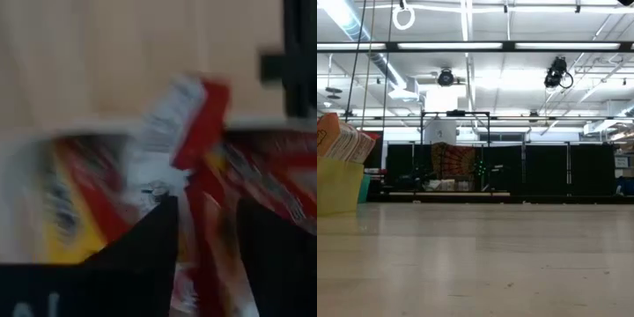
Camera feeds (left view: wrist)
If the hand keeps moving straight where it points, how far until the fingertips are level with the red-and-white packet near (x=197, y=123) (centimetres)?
4.8 cm

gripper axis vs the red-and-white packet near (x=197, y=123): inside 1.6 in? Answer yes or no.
yes

